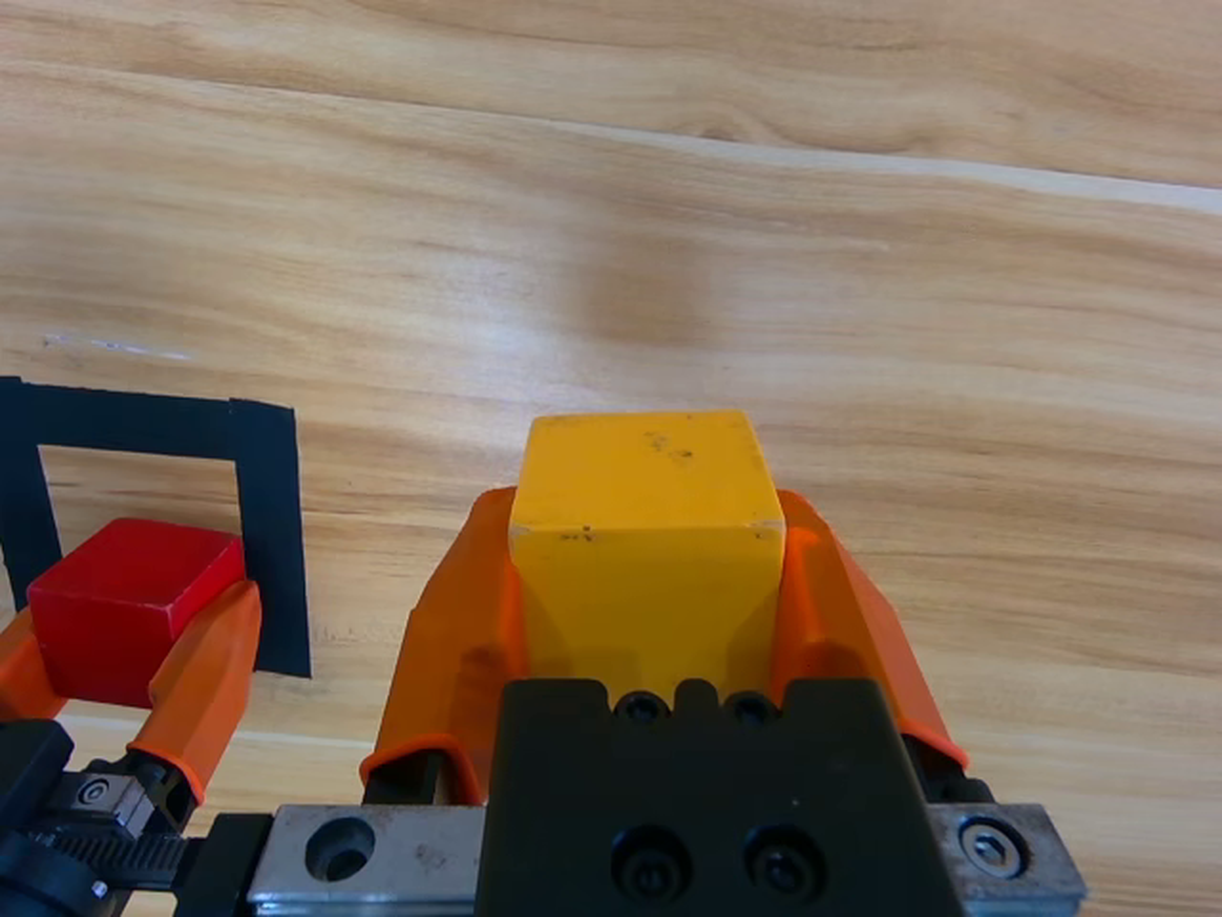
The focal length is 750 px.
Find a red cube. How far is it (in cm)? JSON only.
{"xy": [111, 606], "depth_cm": 20.6}
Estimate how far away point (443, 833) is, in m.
0.077
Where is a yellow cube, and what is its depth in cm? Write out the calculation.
Location: (646, 524)
Edges: (514, 561), (782, 553)
Span in the image = √((782 − 514)² + (561 − 553)²) = 268 px
Real span ≈ 4.0 cm
Depth = focal length × real span ÷ span in the image = 750 × 4.0 ÷ 268 = 11.2 cm
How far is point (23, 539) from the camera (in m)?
0.246
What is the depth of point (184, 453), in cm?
23.3
